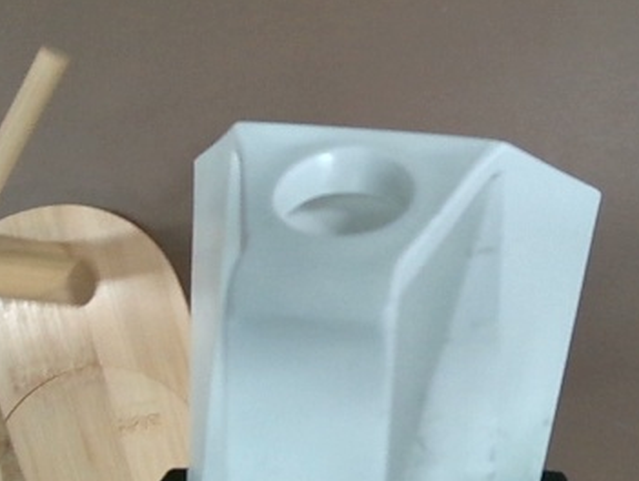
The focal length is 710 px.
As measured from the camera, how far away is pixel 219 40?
0.431m

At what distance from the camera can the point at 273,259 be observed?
0.114 meters

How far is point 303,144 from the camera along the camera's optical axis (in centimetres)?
13.7

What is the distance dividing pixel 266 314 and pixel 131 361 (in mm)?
323

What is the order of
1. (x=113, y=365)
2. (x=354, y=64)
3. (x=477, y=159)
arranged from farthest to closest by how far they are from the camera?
1. (x=354, y=64)
2. (x=113, y=365)
3. (x=477, y=159)

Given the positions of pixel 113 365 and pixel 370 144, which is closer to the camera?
pixel 370 144

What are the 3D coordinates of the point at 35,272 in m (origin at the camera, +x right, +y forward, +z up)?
(-0.079, 0.209, -0.009)

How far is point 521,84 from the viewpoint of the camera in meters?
0.445

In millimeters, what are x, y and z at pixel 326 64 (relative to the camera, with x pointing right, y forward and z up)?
(5, 435, 107)

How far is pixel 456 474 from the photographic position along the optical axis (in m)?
0.139

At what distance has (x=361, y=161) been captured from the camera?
13.4cm

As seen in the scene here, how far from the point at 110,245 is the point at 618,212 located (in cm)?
31.5

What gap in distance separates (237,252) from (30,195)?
0.337 metres

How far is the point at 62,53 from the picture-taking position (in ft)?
1.390

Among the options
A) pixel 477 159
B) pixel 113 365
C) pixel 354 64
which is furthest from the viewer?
pixel 354 64

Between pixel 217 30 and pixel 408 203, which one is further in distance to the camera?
pixel 217 30

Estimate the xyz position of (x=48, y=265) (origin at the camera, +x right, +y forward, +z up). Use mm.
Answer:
(-84, 232, -8)

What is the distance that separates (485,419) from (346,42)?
0.338m

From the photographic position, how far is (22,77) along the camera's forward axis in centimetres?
42.1

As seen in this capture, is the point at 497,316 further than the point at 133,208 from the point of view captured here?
No

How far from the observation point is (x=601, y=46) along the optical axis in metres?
0.450
